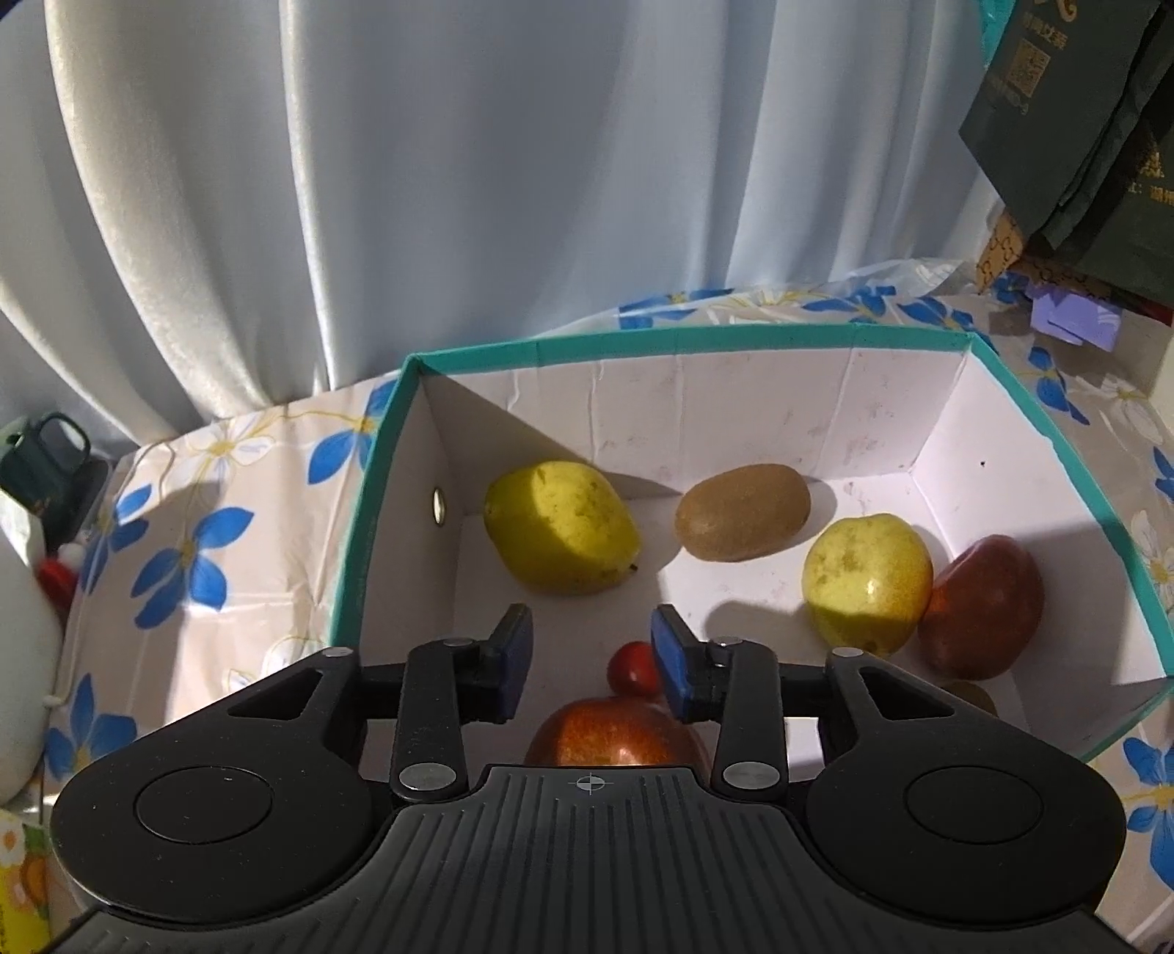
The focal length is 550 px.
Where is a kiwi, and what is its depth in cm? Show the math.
Location: (742, 512)
Opposite edges: (731, 469), (754, 558)
Size in the image = √((754 - 731)² + (558 - 469)²) = 92 px
Actual size ≈ 4.6 cm
Depth = focal length × actual size / size in the image = 550 × 4.6 / 92 = 27.5 cm
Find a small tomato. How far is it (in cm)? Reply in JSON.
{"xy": [633, 670], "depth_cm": 21.5}
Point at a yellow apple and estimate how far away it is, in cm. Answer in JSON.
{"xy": [866, 577], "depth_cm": 20.6}
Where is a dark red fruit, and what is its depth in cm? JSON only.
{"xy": [980, 606], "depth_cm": 18.5}
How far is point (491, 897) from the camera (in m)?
0.042
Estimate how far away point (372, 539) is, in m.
0.171
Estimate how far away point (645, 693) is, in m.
0.210
